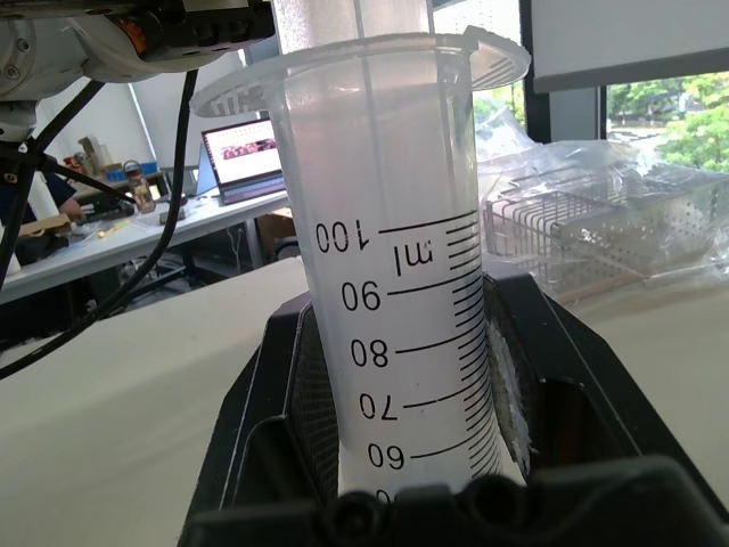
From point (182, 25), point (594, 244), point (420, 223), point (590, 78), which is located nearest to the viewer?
point (420, 223)

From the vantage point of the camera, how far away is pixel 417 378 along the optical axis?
76 mm

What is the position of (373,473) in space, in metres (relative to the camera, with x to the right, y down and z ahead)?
(0.003, 0.037, 0.082)

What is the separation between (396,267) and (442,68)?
0.031 meters

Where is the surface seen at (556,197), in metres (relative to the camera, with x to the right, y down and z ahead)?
(0.188, -0.070, 0.427)

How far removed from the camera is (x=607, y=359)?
0.209 feet

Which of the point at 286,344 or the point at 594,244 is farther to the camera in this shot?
the point at 594,244

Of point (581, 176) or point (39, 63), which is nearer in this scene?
point (39, 63)

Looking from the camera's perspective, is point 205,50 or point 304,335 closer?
point 304,335

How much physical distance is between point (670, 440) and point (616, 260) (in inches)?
14.21

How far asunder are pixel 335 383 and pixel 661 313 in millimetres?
408

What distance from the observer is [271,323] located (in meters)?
0.081

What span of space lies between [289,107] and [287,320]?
1.42 inches

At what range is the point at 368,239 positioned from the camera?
0.071 metres

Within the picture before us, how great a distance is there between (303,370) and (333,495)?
2.1 cm

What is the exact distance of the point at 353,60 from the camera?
66 mm

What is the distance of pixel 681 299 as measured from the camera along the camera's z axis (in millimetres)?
401

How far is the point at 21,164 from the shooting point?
205 mm

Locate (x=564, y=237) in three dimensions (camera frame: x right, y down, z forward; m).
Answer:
(0.176, -0.029, 0.384)

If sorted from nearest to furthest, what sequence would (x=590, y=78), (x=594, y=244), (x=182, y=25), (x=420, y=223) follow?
(x=420, y=223)
(x=182, y=25)
(x=594, y=244)
(x=590, y=78)

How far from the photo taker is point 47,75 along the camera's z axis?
0.597ft

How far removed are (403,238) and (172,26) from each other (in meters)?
0.139

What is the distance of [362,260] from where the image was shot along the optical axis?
0.235 ft
